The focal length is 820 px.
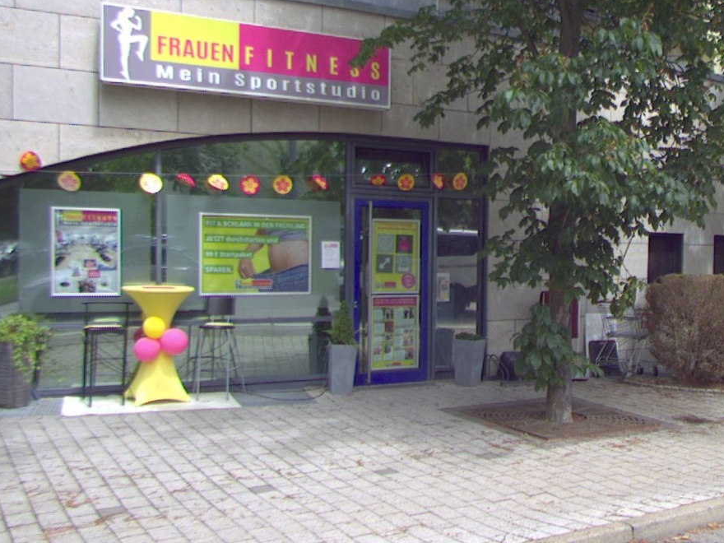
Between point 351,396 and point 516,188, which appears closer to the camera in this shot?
point 516,188

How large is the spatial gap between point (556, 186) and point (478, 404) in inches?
135

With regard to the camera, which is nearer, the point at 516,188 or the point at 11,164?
the point at 516,188

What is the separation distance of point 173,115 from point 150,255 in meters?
1.44

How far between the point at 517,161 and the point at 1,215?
5204mm

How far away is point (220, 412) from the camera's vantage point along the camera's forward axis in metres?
8.20

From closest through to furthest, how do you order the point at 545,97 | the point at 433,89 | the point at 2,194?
the point at 545,97
the point at 2,194
the point at 433,89

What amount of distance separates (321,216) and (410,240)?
114 centimetres

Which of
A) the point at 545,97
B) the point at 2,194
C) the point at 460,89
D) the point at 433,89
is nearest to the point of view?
the point at 545,97

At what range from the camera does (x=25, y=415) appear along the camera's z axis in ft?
26.5

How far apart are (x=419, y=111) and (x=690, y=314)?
4.13m

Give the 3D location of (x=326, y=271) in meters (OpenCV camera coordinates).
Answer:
(-0.38, 0.00, 9.76)

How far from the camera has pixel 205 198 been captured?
9.37 meters

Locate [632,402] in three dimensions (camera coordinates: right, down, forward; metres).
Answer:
(3.03, 1.43, 8.83)

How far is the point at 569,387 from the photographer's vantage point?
971cm

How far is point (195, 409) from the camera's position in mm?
8313

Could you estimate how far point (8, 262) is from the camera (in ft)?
29.4

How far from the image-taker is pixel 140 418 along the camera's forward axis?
796 cm

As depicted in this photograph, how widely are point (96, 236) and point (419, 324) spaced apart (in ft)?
12.1

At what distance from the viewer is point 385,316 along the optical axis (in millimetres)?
10065

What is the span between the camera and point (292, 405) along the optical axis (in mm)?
8625

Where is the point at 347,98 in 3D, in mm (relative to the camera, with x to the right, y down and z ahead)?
(-137, -1872, 9343)

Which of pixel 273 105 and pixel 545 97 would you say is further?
pixel 273 105
